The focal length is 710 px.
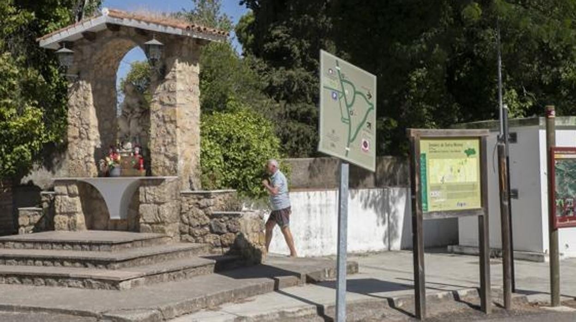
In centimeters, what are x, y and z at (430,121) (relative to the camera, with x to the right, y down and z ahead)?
(386, -107, 1933)

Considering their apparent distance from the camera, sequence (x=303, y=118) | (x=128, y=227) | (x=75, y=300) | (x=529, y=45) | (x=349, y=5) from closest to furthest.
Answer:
(x=75, y=300)
(x=128, y=227)
(x=529, y=45)
(x=349, y=5)
(x=303, y=118)

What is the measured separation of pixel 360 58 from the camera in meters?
18.7

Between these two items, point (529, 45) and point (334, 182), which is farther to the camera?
point (334, 182)

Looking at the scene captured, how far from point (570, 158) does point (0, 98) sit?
442 inches

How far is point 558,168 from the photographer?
9523mm

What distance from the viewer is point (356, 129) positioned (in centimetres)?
750

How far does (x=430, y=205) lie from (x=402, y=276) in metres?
2.90

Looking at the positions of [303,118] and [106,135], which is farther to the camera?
[303,118]

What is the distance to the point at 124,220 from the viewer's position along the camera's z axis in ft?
38.9

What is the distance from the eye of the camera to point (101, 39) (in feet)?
39.9

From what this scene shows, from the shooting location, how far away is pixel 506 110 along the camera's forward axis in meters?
9.96

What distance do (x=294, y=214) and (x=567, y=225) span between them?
231 inches

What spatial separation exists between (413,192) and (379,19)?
10.3 meters

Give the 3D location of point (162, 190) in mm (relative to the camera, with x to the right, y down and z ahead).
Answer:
(-1976, 462, 11266)

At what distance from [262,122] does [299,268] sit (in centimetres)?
596

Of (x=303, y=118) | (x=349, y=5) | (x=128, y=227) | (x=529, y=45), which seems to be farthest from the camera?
(x=303, y=118)

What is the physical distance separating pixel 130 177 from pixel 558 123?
7991 mm

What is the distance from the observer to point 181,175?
11.6m

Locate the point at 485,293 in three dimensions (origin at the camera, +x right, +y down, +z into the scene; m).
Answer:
(2.48, 1.66, 8.95)

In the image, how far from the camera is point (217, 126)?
14.5 meters

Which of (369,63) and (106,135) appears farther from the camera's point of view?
(369,63)

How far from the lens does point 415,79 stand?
19344 mm
